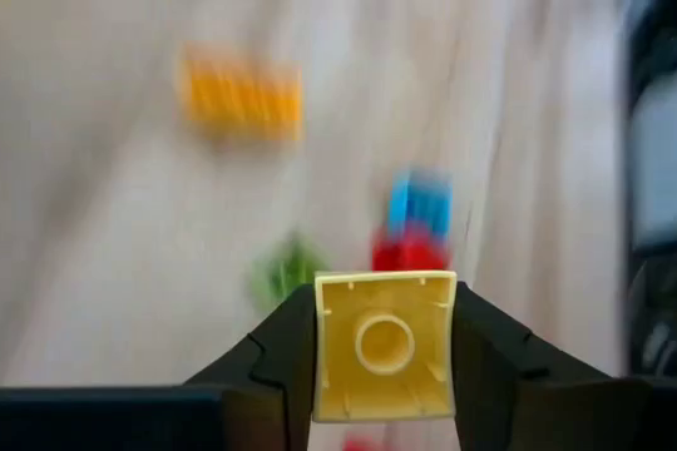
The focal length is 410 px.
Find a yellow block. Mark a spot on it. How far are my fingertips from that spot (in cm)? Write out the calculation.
Where the fingertips would meet: at (373, 300), depth ≈ 11.0 cm
Yellow block: at (384, 361), depth ≈ 9.2 cm
Forward = object depth - fingertip depth = 9.2 - 11.0 = -1.8 cm
Right of the fingertips ≈ 0.1 cm
Down from the fingertips ≈ 1.1 cm
Distance = √(forward² + right² + down²) = √((-1.8)² + 0.1² + 1.1²) = 2.1 cm
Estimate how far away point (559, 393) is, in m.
0.051
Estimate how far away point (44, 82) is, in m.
0.201
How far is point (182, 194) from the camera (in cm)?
21.2
